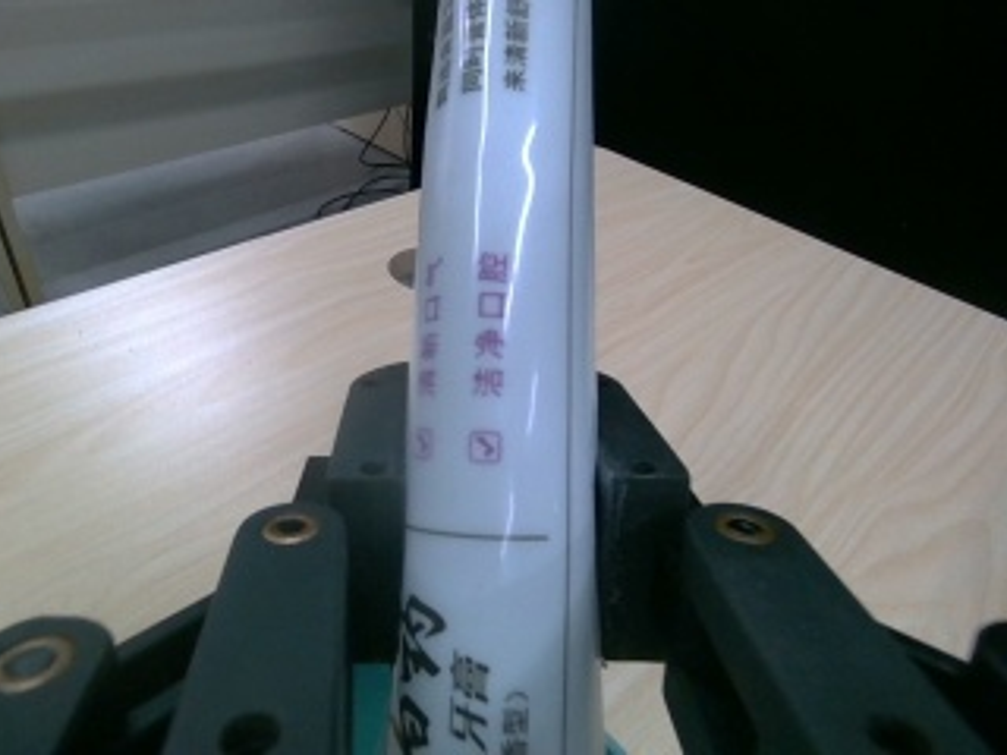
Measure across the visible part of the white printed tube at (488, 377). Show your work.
Physical span ≈ 2.1 cm
Opposite edges: (413, 377), (593, 377)
Span in pixels = 593 - 413 = 180 px
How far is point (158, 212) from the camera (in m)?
1.721
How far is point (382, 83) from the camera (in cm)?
170.7
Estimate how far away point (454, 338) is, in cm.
7.8
